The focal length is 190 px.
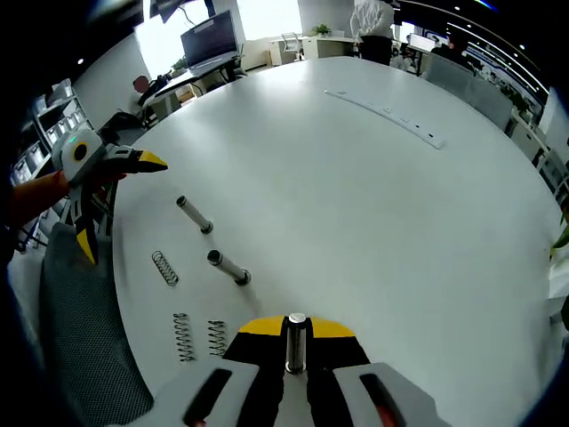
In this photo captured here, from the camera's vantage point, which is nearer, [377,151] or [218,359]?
[218,359]

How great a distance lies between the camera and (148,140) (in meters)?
0.41

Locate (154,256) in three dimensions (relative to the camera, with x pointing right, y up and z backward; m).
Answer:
(-0.187, -0.040, -0.203)

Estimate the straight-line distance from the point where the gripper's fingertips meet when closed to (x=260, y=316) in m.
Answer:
0.05

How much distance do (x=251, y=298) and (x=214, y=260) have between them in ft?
0.21

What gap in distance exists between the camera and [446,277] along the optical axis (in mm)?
147

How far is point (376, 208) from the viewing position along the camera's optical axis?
0.20m

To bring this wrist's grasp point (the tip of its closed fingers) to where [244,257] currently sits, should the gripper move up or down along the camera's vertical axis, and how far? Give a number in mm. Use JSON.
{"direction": "up", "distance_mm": 30}

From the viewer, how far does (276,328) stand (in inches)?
3.52

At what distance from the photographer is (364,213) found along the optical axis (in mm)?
197

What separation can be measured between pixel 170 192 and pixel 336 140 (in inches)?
11.02

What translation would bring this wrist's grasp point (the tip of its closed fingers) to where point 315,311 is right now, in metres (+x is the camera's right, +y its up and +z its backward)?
(0.016, -0.014, -0.030)

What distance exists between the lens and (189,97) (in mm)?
2700

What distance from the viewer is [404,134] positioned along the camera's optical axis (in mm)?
264

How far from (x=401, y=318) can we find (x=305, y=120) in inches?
13.15

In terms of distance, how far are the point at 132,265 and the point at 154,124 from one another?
3.59 meters

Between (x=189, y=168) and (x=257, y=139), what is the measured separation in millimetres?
128

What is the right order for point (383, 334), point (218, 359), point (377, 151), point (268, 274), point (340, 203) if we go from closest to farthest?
1. point (218, 359)
2. point (383, 334)
3. point (268, 274)
4. point (340, 203)
5. point (377, 151)

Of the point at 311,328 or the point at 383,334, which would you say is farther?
the point at 383,334

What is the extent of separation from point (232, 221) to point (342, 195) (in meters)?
0.13

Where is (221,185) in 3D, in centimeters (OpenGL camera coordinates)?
(-9.9, 5.8, -24.7)

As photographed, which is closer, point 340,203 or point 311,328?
point 311,328

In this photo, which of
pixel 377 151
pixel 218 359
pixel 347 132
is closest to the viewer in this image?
pixel 218 359

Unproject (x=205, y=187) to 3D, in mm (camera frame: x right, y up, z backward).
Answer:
(-127, 58, -251)

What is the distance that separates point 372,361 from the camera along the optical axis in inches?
4.88

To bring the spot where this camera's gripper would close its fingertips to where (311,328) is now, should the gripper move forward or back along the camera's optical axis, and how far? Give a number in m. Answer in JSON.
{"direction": "back", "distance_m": 0.035}

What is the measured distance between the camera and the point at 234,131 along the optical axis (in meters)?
0.32
